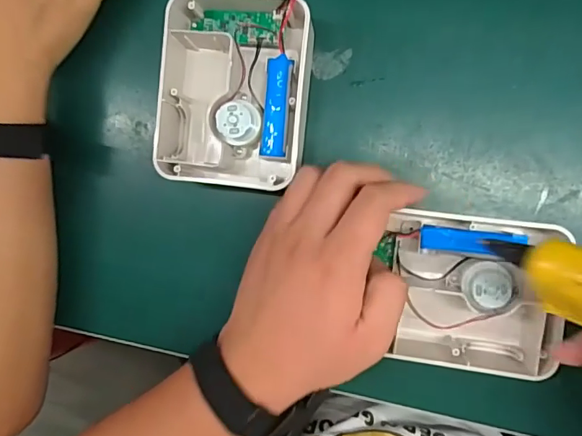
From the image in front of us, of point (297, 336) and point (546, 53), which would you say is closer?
point (297, 336)

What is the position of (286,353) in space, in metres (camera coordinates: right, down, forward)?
(-0.003, 0.079, 0.282)

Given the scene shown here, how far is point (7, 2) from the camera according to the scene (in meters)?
0.304

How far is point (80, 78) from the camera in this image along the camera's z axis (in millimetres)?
371

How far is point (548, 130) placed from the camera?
0.331 metres

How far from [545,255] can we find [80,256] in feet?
1.075

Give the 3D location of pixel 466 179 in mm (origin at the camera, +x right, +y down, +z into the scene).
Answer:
(124, -28, 342)

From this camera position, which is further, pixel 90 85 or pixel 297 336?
pixel 90 85

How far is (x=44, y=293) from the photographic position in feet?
1.164

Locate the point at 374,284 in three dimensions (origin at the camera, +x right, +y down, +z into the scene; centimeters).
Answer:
(5.0, 4.0, 29.0)

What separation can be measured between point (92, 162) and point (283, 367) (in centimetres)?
23.1

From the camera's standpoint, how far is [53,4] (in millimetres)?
322

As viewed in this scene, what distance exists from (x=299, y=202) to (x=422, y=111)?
120mm

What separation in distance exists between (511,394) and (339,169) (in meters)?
0.215

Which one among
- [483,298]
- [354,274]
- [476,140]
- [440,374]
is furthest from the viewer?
[440,374]

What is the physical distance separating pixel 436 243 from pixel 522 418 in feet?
0.494

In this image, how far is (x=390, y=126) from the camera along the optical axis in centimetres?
34.9

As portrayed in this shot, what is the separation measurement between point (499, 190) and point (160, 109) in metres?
0.242

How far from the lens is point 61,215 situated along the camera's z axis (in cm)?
37.3

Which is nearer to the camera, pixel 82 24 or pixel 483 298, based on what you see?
pixel 483 298

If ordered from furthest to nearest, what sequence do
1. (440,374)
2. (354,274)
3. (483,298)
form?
(440,374) > (483,298) > (354,274)

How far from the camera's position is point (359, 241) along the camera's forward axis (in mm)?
279

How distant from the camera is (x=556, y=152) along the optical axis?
0.332 m
